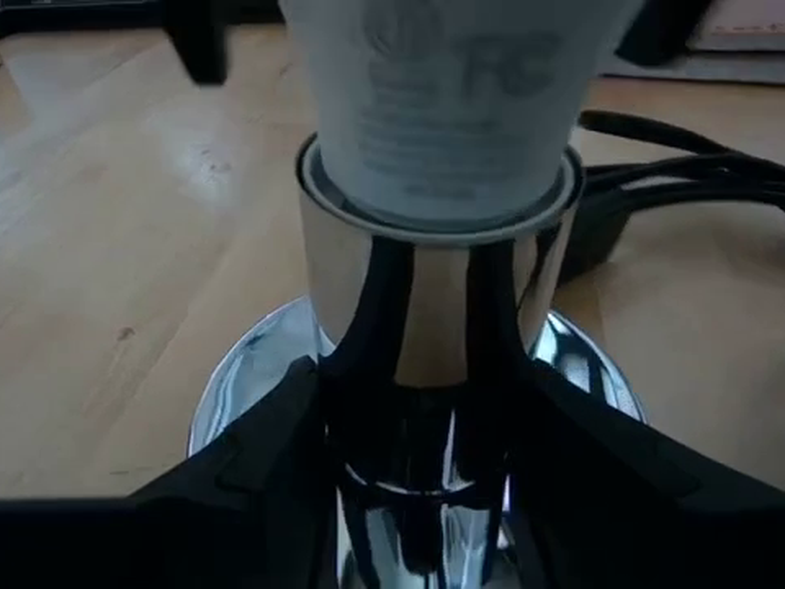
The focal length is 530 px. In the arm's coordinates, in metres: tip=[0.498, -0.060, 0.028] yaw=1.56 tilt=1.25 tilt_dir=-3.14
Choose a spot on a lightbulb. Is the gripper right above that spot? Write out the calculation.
Lightbulb: pixel (445, 98)
Where the gripper would land: (421, 472)
Error right in the picture ≈ 0.000 m
Error up in the picture ≈ -0.017 m (as if seen from straight overhead; perspective puts the point's pixel above the landing spot)
Picture right, in the arm's axes = (cos(yaw), sin(yaw)) = (cos(1.56), sin(1.56)) = (0.011, 1.000)
Picture up, in the arm's axes = (-sin(yaw), cos(yaw)) = (-1.000, 0.011)
Move = error right × picture right + error up × picture up = 0.000 × (0.011, 1.000) + (-0.017) × (-1.000, 0.011) = (0.017, 0.000) m
Goal = tip + move = (0.498, -0.060) + (0.017, 0.000) = (0.515, -0.060) m
Length of the move = √(0.017² + 0.000²) = 0.017 m
Lined up (within 0.02 m)? 0.017 < 0.02, so yes
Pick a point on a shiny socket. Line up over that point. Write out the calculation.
Shiny socket: pixel (419, 311)
Where the gripper would land: (421, 472)
Error right in the picture ≈ -0.003 m
Error up in the picture ≈ -0.017 m (as if seen from straight overhead; perspective puts the point's pixel above the landing spot)
Picture right, in the arm's axes = (cos(yaw), sin(yaw)) = (cos(1.56), sin(1.56)) = (0.011, 1.000)
Picture up, in the arm's axes = (-sin(yaw), cos(yaw)) = (-1.000, 0.011)
Move = error right × picture right + error up × picture up = -0.003 × (0.011, 1.000) + (-0.017) × (-1.000, 0.011) = (0.017, -0.003) m
Goal = tip + move = (0.498, -0.060) + (0.017, -0.003) = (0.515, -0.063) m
Length of the move = √(0.017² + (-0.003)²) = 0.017 m
Lined up already (within 0.02 m)? 0.017 < 0.02, so yes
